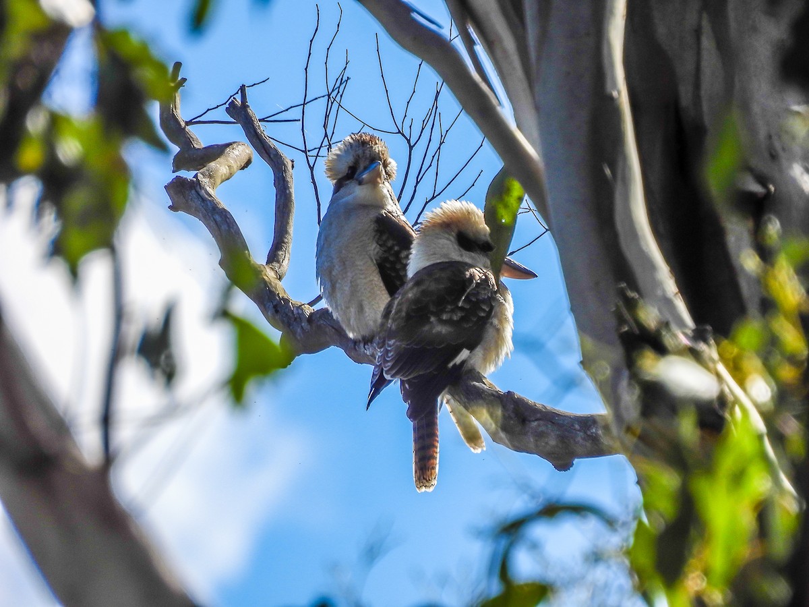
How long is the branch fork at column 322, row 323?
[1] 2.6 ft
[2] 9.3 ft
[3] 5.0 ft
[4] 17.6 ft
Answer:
1
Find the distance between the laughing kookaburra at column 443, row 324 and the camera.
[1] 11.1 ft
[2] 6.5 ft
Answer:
2
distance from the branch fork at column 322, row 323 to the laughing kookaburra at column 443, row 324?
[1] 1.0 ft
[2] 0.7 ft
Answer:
2
